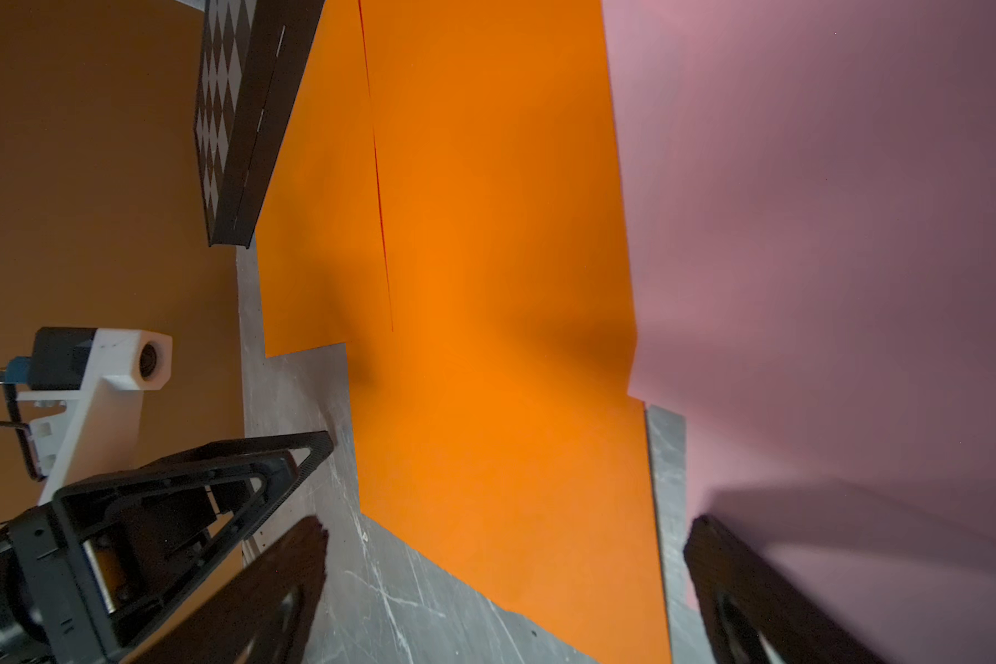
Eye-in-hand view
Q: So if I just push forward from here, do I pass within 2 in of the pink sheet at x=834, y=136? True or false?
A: false
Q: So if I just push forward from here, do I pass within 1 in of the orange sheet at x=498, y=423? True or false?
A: true
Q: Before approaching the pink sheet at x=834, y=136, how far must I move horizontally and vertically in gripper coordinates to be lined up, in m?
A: right by 0.067 m; up by 0.086 m
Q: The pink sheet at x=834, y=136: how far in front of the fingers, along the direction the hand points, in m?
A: 0.023 m
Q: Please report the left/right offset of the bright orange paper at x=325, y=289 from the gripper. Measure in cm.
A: left by 13.9 cm
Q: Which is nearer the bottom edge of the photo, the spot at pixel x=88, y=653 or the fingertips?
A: the spot at pixel x=88, y=653
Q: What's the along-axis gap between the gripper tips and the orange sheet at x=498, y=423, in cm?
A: 5.7 cm
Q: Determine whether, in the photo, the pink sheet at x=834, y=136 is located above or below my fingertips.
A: above
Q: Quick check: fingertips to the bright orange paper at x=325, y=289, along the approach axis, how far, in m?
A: 0.198 m
